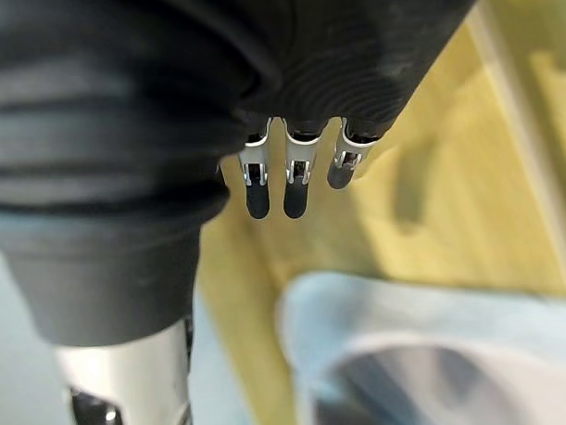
Prompt: Estimate depth: point (543, 130).
[a] 5 cm [b] 11 cm
Response: [b] 11 cm

Prompt: More than 5 cm between the camera and point (497, 102)?
[a] No [b] Yes
Response: [b] Yes

Prompt: Which is nearer in depth, point (348, 158) or point (99, 161)?
[a] point (99, 161) [b] point (348, 158)
Response: [a] point (99, 161)

Prompt: Give the depth of point (561, 187) relative to the camera.
[a] 10 cm [b] 16 cm [c] 4 cm [d] 6 cm
Response: [a] 10 cm

Prompt: Can you tell how far point (512, 9) is from the camera?
[a] 11 cm [b] 7 cm [c] 30 cm [d] 18 cm
Response: [a] 11 cm

